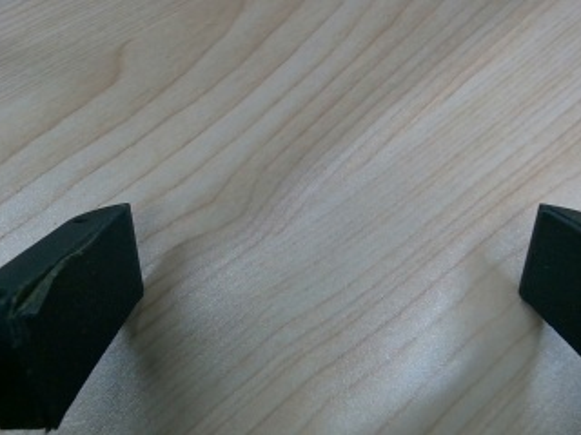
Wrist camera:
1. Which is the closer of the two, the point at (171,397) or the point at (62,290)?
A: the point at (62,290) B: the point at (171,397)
A
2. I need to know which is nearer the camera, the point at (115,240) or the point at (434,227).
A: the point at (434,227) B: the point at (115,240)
B
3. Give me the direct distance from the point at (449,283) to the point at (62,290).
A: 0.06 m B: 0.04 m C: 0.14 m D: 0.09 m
D
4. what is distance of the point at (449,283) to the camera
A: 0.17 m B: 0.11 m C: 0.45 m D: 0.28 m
B
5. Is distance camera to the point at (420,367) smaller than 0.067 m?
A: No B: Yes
A
